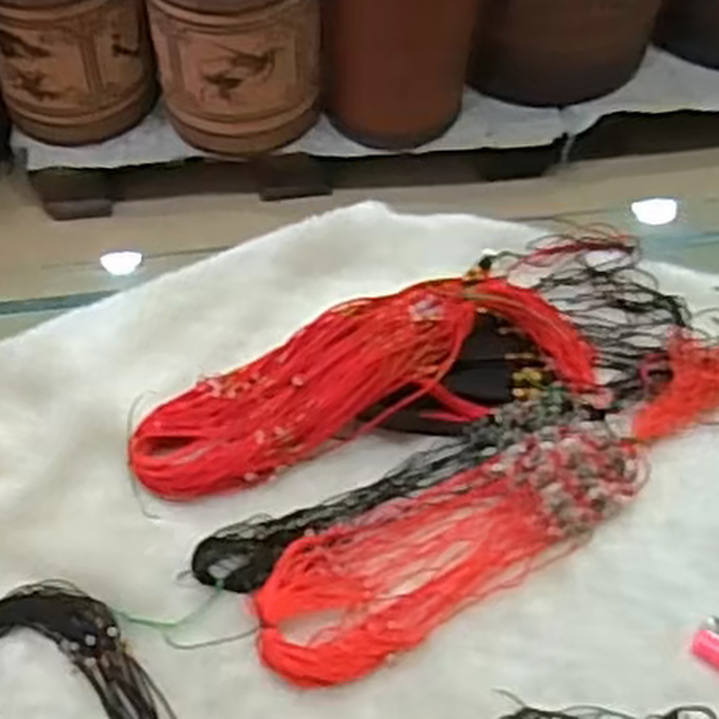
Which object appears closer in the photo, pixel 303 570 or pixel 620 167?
pixel 303 570

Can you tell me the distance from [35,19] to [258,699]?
1450mm

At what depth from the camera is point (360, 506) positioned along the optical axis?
0.593 meters

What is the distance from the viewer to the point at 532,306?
2.102 feet

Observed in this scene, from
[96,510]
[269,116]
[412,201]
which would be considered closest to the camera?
[96,510]

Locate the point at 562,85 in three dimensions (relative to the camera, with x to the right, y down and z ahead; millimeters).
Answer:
(352, -481, 1865)

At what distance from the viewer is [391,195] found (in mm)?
2007

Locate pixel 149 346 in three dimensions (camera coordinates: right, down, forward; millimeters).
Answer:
(-132, -8, 635)

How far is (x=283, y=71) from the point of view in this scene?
176.7 cm

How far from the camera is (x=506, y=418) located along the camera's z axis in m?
0.626

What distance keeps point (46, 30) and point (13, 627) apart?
1.388m

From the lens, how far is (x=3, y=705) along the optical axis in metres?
0.519

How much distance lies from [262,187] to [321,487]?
145.5cm

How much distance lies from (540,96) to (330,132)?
37.8 centimetres

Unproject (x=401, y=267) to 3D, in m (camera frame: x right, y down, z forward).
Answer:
(0.027, -0.063, 0.715)

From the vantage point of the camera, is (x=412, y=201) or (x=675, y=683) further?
(x=412, y=201)

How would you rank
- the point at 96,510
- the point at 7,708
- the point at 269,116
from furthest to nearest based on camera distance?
the point at 269,116
the point at 96,510
the point at 7,708

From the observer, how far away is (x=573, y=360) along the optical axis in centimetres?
64.0

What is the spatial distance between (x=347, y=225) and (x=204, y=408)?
179mm

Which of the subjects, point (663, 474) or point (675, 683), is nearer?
point (675, 683)

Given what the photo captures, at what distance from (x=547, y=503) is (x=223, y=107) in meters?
1.337

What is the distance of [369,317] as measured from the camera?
61.8 centimetres

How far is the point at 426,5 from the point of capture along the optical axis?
1727 millimetres
